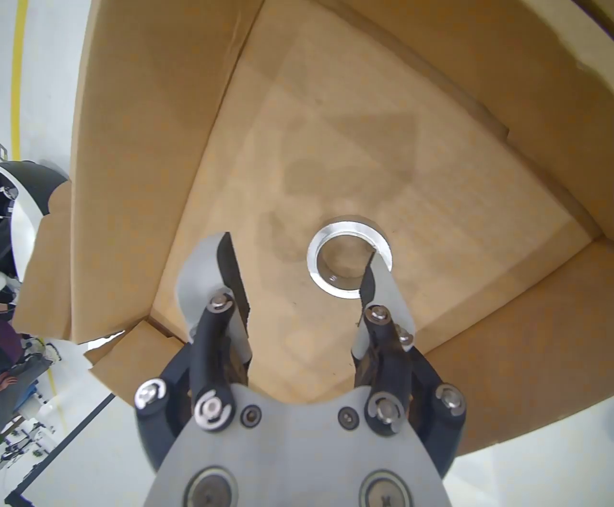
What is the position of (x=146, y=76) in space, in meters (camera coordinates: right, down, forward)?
(-0.067, -0.079, 0.095)

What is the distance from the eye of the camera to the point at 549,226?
103 mm

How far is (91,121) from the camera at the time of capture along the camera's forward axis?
0.308 ft

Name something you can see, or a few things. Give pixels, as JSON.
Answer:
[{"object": "metal ring", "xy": [348, 223]}]

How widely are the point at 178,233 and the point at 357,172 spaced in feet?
0.466

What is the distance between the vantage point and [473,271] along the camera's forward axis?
0.124 metres

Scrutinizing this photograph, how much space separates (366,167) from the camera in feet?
0.390

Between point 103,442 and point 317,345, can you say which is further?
point 103,442

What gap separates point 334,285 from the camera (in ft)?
0.468

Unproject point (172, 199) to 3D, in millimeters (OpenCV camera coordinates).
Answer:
(-86, -39, 154)

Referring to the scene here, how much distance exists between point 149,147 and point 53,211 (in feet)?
0.944

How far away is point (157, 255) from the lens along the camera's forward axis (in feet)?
0.603

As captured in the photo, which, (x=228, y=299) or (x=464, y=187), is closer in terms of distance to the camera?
(x=228, y=299)

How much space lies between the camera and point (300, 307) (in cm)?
17.3

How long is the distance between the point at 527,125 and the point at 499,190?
29 mm

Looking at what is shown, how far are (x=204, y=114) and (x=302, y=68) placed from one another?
0.059 m

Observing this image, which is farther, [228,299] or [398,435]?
[228,299]

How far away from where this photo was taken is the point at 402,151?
11.0cm
